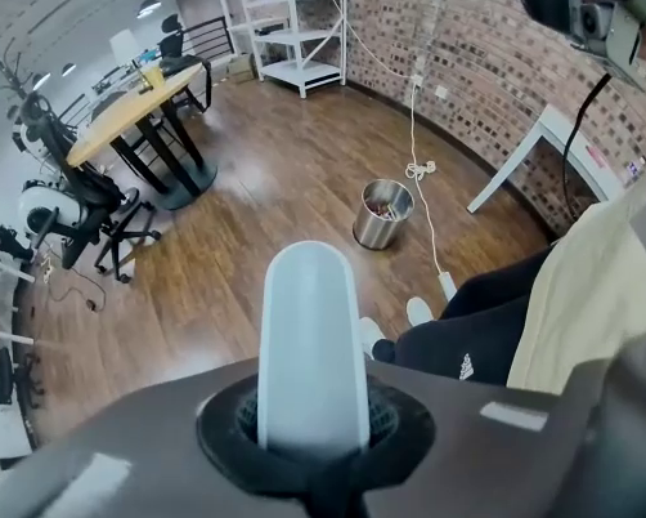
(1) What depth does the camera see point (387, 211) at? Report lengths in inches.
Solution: Approximately 40.8 in
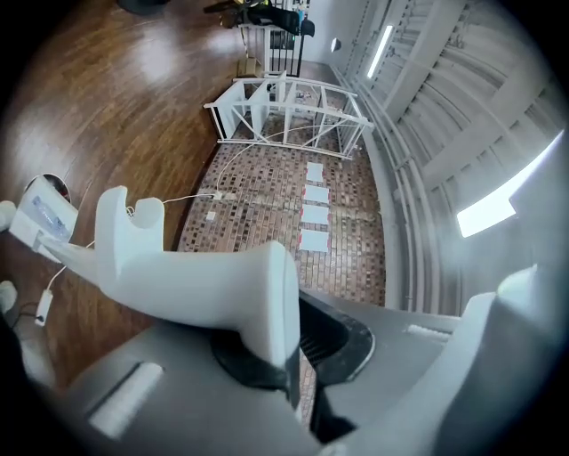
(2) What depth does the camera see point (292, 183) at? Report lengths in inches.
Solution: Approximately 60.4 in
